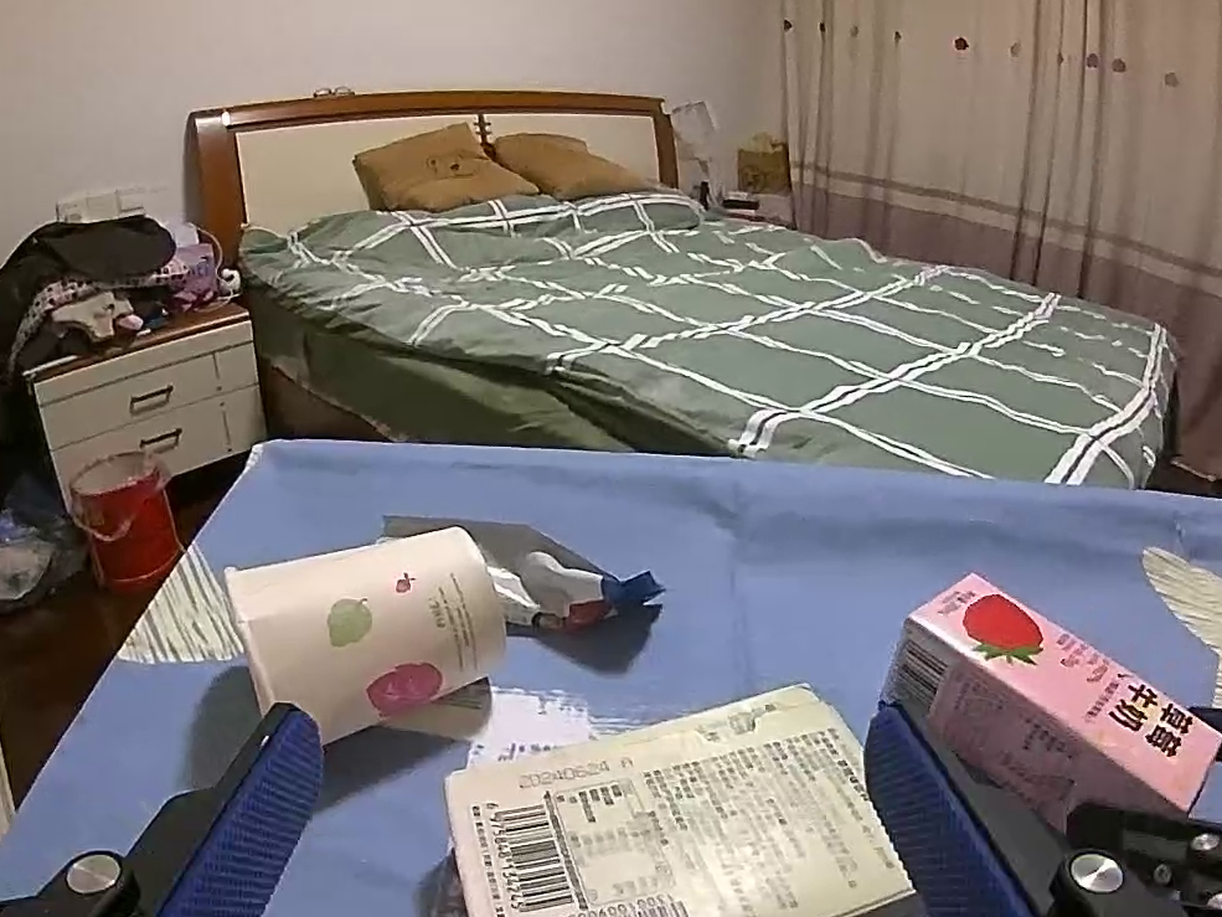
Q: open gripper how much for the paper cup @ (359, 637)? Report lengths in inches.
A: 2.2 in
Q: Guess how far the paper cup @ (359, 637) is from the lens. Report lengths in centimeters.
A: 22.4 cm
